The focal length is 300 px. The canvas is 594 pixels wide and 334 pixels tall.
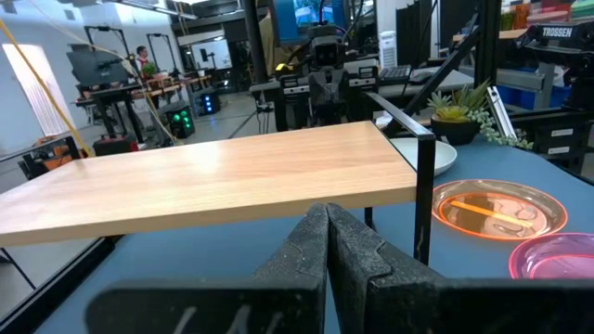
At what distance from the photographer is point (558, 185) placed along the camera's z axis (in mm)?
433

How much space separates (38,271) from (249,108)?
4243mm

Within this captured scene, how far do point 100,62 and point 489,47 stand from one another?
12.807 feet

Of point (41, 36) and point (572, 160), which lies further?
point (41, 36)

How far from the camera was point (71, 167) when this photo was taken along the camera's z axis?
358 millimetres

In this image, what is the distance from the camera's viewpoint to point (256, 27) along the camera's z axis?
1045 millimetres

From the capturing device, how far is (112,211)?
22.1 centimetres

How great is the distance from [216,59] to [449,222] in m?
4.48

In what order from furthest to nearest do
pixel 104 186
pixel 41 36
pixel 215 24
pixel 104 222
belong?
pixel 215 24 > pixel 41 36 > pixel 104 186 > pixel 104 222

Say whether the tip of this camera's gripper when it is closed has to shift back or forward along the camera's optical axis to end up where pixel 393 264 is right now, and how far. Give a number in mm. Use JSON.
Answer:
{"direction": "back", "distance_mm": 46}

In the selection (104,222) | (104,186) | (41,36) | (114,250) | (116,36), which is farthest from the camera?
(116,36)

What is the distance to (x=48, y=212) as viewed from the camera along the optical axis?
9.28 inches

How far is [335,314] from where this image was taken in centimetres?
28.2

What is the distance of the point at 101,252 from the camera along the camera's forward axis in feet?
1.41

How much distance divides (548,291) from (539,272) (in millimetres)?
338

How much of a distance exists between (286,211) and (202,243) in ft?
0.89

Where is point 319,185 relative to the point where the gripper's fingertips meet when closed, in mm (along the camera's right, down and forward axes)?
(4, -8, 106)

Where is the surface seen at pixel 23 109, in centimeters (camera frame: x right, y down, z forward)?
(-322.6, -71.7, 348.2)

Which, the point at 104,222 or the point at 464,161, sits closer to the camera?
the point at 104,222

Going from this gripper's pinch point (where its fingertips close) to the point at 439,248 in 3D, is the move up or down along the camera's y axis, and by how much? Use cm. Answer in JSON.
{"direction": "down", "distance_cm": 7.1}

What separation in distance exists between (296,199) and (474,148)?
541 millimetres

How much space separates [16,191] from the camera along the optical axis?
0.30 meters

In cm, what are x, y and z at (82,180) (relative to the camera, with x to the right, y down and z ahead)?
(-22.1, 1.0, 30.3)

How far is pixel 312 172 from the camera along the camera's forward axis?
0.24 m

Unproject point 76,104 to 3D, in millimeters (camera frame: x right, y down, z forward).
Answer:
(-2631, -778, 3513)

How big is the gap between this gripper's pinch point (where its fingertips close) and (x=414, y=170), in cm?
13.0

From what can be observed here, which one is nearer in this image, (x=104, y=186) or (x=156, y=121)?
(x=104, y=186)
